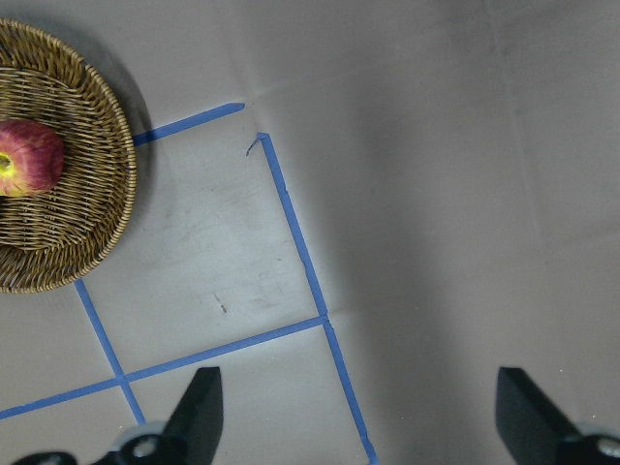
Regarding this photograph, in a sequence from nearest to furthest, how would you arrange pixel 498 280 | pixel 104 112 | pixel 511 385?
pixel 511 385 < pixel 104 112 < pixel 498 280

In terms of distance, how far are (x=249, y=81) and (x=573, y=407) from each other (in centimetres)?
49.4

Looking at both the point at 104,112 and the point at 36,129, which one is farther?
the point at 104,112

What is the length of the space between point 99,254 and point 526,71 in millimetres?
449

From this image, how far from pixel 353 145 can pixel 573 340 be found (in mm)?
319

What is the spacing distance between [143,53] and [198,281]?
0.229m

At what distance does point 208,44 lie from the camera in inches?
16.69

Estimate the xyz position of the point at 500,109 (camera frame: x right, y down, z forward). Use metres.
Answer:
(0.182, -0.119, 0.437)

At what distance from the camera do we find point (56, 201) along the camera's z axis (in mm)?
450

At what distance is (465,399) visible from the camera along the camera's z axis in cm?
49.6

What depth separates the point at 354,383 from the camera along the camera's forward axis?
49.2 cm

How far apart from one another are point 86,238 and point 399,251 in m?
0.318

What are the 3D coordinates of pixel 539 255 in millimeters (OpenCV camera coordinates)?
(233, 25, 465)

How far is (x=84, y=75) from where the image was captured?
0.409 metres

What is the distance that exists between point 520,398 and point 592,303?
422 millimetres

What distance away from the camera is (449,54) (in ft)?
1.402

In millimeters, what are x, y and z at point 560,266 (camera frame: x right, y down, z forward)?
(257, 37, 468)

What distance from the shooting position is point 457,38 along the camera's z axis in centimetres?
42.4

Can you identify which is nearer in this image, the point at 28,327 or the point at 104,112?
the point at 104,112

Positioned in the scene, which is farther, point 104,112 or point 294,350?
point 294,350

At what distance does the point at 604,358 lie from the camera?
488mm

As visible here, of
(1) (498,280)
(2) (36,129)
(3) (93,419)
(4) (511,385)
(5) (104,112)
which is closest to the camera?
(4) (511,385)

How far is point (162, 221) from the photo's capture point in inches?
17.95
